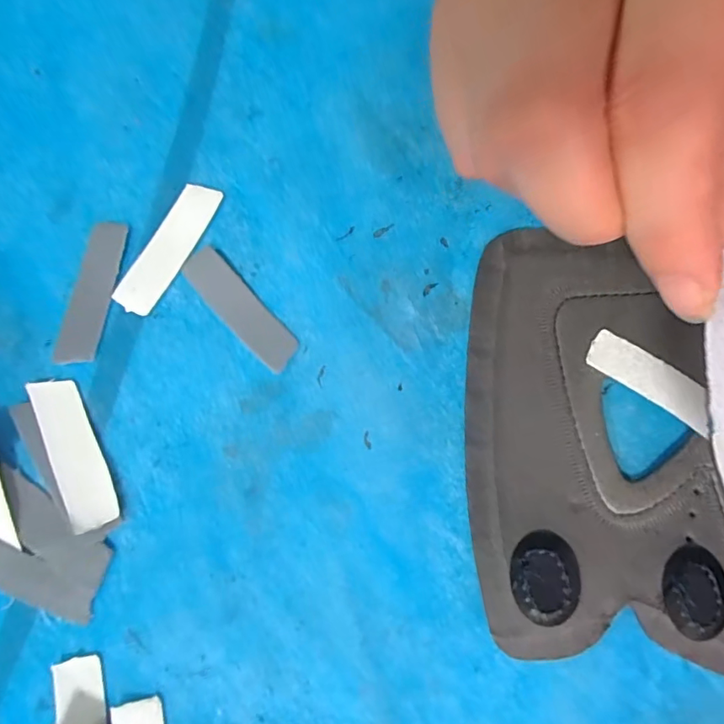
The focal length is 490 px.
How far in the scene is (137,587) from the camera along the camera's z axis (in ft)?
0.468

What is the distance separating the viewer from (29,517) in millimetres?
145

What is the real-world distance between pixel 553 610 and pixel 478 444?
50 millimetres

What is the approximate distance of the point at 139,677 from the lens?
0.137 m

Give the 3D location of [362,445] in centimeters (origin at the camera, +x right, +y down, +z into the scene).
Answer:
(0.0, 2.5, 14.9)

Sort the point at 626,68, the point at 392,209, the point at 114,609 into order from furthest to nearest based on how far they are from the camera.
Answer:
the point at 392,209 → the point at 114,609 → the point at 626,68

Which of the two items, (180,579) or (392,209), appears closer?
(180,579)

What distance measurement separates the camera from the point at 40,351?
155mm

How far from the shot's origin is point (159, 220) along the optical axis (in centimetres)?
16.3

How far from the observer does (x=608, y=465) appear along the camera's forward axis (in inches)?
5.85

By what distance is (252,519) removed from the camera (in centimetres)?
14.7

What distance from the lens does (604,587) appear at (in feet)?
0.461

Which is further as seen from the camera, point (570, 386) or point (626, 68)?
point (570, 386)

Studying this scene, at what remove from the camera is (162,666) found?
0.138 meters

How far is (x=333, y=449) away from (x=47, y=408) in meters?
0.088

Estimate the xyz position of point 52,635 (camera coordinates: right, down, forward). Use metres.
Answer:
(-0.088, 0.078, 0.140)

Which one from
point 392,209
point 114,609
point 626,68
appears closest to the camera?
point 626,68

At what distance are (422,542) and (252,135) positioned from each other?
146 millimetres

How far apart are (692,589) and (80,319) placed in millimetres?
198

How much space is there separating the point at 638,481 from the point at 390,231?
110 mm

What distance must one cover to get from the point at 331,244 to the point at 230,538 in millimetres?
96

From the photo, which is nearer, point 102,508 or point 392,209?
point 102,508

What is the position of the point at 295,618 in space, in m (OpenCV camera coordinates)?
(-0.019, 0.074, 0.143)
